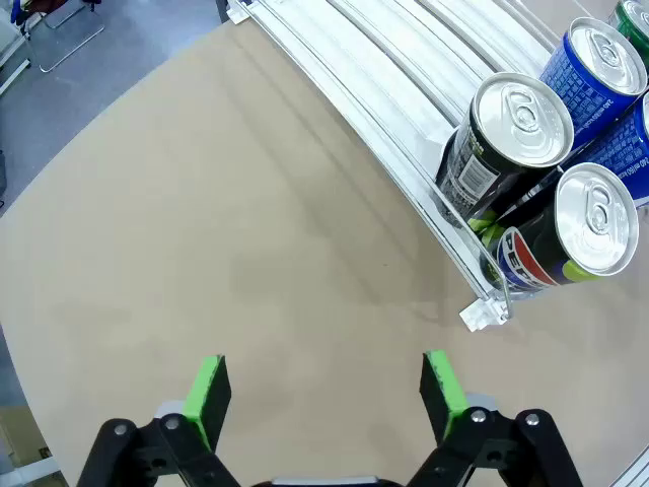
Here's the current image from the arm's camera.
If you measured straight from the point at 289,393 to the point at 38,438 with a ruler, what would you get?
roughly 1412 mm

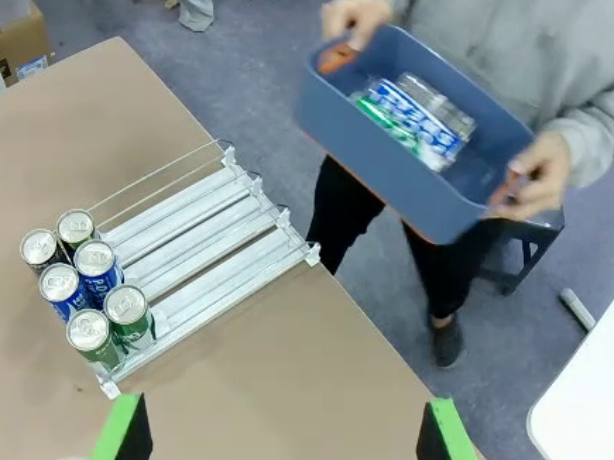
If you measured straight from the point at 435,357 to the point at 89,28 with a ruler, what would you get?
roughly 2162 mm

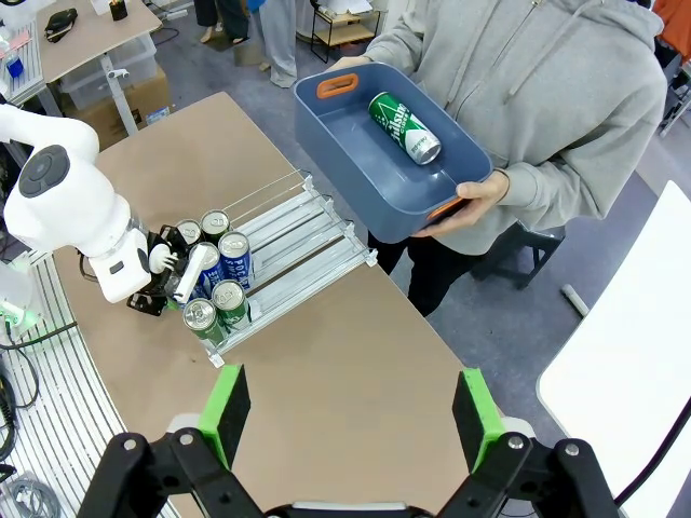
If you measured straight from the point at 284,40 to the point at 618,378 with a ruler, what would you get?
roughly 2229 mm

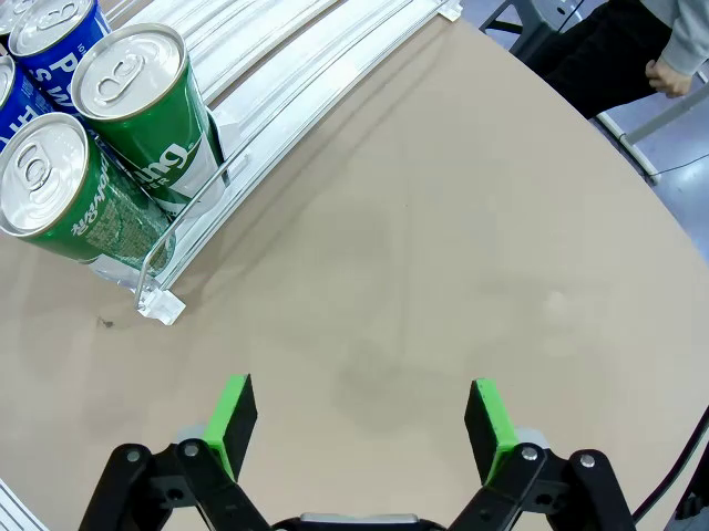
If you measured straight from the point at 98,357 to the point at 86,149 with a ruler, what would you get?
roughly 176 mm

